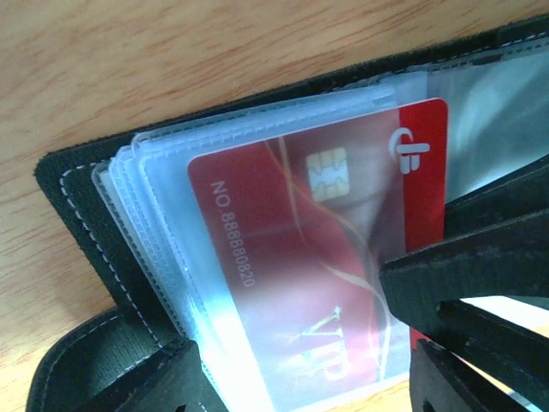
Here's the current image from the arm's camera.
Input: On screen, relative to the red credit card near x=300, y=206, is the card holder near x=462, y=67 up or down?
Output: up
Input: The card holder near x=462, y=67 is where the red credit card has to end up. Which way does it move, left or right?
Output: right
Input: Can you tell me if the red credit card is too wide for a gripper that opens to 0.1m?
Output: no
